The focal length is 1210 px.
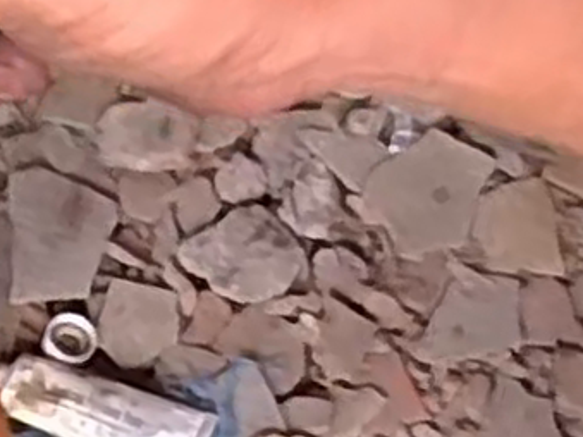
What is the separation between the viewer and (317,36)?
222mm

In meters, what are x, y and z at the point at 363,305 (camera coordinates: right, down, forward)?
(0.043, 0.052, 0.716)

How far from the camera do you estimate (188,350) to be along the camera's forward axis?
70.2 centimetres

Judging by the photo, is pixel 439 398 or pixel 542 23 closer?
pixel 542 23

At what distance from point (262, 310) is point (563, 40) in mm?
492

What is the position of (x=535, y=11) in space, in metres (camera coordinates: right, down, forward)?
(0.047, -0.040, 0.233)

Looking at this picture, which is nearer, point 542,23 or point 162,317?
point 542,23

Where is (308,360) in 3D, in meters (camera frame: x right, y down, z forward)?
(0.010, 0.083, 0.701)

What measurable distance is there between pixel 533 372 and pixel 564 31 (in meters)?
0.484

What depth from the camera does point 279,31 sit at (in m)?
0.216

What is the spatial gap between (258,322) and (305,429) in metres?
0.073

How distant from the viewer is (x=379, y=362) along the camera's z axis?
0.699 m

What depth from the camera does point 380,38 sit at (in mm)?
229

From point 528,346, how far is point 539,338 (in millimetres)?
11

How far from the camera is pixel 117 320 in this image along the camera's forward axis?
0.705 metres

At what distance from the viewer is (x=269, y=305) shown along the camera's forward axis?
0.716 metres

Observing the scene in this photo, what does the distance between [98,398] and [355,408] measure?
0.143 m

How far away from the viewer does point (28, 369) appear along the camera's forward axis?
668 millimetres

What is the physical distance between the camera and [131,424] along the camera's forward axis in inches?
25.98
